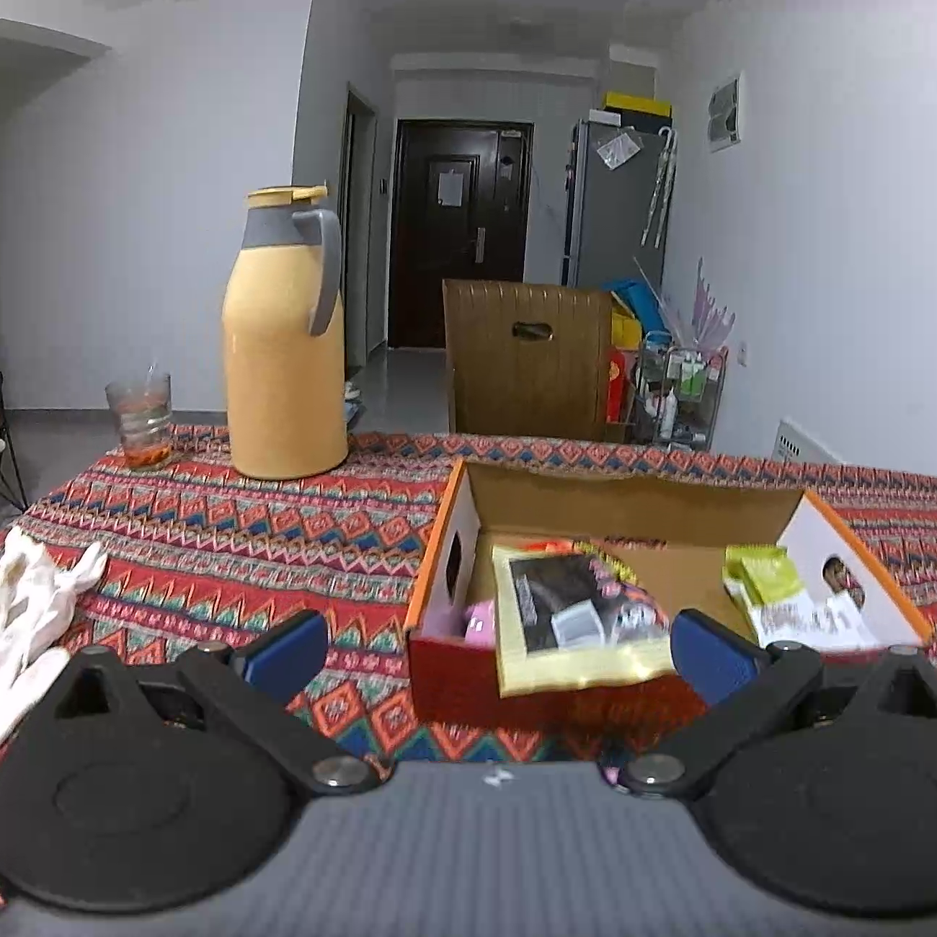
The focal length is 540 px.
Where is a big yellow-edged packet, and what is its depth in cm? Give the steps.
Position in the image: (567, 620)
Opposite edges: (498, 621), (658, 607)
Apparent size = √((658 − 498)² + (621 − 607)²) = 161 px
Real size ≈ 8.2 cm
Depth = focal length × real size / apparent size = 540 × 8.2 / 161 = 27.5 cm
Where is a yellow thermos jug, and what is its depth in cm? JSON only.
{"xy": [286, 339], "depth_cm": 49.4}
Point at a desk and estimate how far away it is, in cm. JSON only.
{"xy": [257, 534], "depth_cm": 44.9}
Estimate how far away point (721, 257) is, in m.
2.010
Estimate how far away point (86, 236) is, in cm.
221.3
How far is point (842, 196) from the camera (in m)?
1.099
